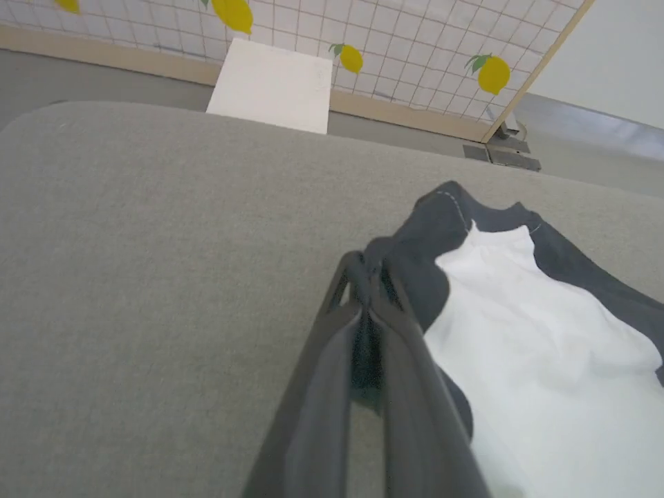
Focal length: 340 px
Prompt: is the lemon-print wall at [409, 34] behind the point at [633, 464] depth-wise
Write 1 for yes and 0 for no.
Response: 1

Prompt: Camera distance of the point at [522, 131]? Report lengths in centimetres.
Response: 100.6

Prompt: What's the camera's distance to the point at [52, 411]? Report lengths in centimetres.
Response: 20.0

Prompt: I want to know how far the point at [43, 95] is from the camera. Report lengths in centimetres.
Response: 74.5

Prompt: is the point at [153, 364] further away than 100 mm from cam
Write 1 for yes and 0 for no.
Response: 1

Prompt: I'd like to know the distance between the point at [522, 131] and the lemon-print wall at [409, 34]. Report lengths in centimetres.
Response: 54.7

